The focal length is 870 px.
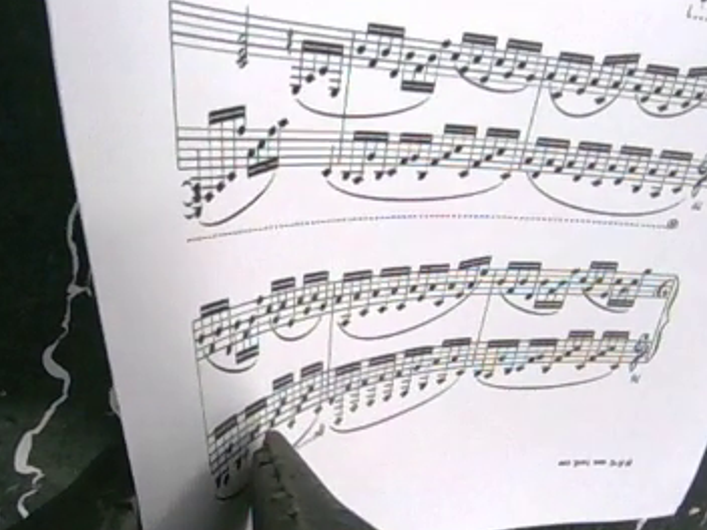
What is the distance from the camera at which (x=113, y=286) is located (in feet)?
0.400

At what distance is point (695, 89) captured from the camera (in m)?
0.207

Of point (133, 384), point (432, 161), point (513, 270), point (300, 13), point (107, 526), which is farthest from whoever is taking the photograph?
point (513, 270)

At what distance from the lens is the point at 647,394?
0.238 m

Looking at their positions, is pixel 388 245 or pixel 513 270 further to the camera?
pixel 513 270

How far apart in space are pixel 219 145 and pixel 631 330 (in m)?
0.126

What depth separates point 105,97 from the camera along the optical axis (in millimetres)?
126

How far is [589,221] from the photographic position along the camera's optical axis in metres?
0.207

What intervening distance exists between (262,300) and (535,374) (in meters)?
0.087

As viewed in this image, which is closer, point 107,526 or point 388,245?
point 107,526

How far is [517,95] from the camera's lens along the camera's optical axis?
18.4 centimetres

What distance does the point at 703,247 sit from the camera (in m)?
0.227

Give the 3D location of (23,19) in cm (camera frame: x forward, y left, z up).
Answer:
(14.5, 5.6, 4.2)

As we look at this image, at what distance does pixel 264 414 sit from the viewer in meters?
0.154

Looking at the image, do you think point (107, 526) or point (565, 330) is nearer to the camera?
point (107, 526)

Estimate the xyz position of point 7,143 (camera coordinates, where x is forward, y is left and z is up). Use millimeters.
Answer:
(150, 62, 22)

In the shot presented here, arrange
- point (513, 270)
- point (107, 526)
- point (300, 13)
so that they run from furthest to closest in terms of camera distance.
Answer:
point (513, 270) > point (300, 13) > point (107, 526)

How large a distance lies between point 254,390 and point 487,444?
0.086 m

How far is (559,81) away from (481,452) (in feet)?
0.291

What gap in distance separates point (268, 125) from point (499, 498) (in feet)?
0.409

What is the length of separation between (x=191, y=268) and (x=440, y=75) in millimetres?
65

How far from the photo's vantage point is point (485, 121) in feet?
0.596

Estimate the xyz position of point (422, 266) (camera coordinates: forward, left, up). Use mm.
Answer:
(185, -14, 0)
